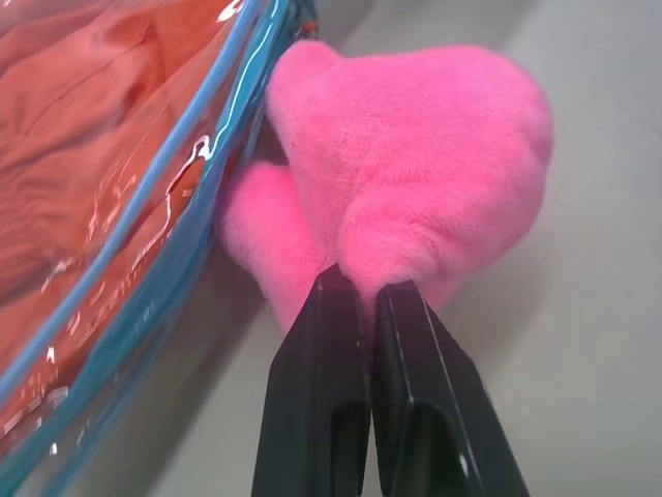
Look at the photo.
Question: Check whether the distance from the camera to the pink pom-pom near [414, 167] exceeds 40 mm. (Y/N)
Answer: Y

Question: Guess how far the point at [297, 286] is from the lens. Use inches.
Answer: approx. 4.2 in

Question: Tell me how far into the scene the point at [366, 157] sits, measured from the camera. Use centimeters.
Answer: approx. 9.9 cm

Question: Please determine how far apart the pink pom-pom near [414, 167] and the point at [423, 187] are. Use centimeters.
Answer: approx. 0.6 cm

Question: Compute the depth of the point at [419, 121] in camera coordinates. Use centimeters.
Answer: approx. 9.7 cm

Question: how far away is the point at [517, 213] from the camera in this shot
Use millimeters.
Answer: approx. 95 mm

